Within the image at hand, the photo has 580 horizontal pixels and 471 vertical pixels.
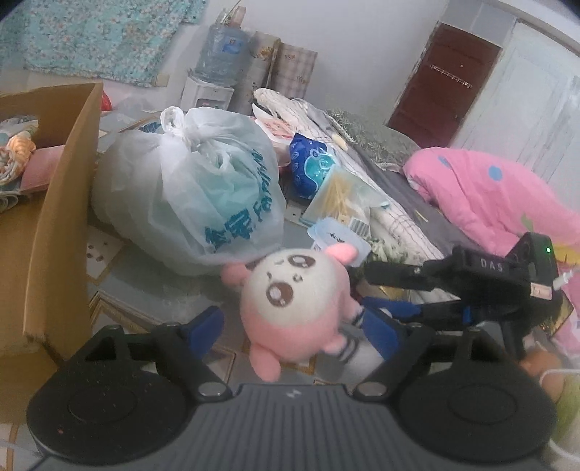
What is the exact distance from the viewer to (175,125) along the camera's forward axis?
0.889 feet

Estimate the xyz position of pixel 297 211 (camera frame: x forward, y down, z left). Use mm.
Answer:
(410, -51, -7)

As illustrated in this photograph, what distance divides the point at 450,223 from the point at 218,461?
0.740 meters

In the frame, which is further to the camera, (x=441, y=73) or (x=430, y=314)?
(x=441, y=73)

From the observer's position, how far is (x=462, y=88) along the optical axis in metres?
1.992

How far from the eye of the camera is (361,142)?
700 millimetres

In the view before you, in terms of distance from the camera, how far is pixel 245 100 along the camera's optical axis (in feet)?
5.498

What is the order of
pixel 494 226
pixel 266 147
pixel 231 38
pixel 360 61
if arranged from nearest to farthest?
pixel 266 147
pixel 494 226
pixel 231 38
pixel 360 61

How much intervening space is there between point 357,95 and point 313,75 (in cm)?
57.3

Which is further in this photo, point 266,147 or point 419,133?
point 419,133

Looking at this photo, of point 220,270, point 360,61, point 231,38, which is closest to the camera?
point 220,270

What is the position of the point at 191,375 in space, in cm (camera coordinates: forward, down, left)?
(6.6, 3.6, 2.8)

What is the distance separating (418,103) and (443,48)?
29.24 inches

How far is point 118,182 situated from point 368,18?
2.483m

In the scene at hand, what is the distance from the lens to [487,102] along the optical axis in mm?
1852

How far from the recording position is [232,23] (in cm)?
120.6

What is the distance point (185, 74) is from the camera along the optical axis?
1.457 meters

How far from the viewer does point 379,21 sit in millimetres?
1701

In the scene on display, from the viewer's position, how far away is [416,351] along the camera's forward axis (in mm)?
79

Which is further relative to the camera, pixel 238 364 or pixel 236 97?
pixel 236 97

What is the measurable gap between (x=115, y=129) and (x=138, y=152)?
28.9 cm

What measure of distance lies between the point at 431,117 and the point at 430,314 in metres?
2.816

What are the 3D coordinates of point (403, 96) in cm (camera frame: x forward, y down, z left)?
(247.5, -163.7, -121.3)
